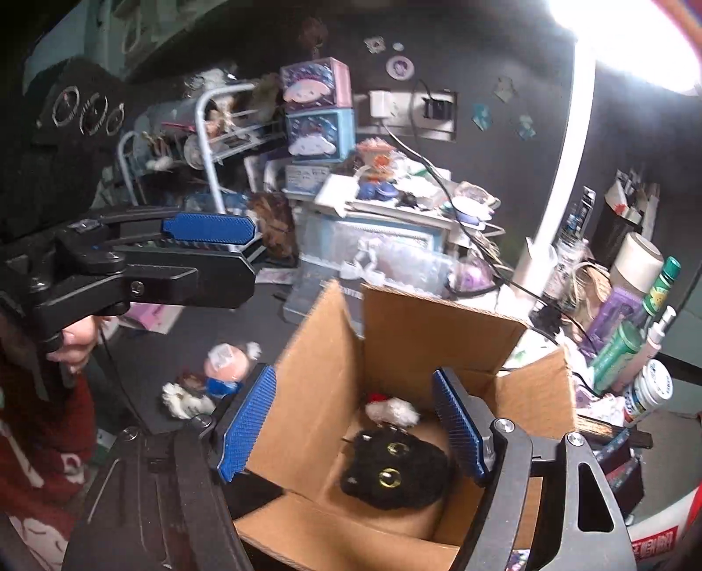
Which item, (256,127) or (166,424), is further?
(256,127)

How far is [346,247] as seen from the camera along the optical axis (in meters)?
0.401

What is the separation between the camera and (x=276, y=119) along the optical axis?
468 mm

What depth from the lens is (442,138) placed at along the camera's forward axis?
1.388 ft

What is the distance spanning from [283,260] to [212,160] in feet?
0.848

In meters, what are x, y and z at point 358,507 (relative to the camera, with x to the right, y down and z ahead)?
(0.008, 0.214, 0.217)

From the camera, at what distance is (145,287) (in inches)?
2.56

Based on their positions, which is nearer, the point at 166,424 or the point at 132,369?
the point at 166,424

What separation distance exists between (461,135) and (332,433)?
0.503 m

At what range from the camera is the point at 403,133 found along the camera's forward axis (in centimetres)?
45.0

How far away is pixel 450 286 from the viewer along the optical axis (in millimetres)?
348

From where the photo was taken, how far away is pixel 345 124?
1.238 ft

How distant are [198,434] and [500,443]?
0.298 ft

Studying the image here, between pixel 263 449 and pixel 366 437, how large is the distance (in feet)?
0.462

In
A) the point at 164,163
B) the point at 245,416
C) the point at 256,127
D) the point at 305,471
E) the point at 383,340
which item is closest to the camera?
the point at 245,416

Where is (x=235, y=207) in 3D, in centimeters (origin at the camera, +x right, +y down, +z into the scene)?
(-22.1, -17.7, 46.7)

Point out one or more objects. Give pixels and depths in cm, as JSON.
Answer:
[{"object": "open cardboard box", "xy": [438, 346], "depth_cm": 21.7}, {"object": "small pink-faced doll", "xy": [228, 364], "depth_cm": 34.6}, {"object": "small white plush", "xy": [184, 400], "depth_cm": 28.6}]

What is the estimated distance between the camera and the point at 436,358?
0.744ft
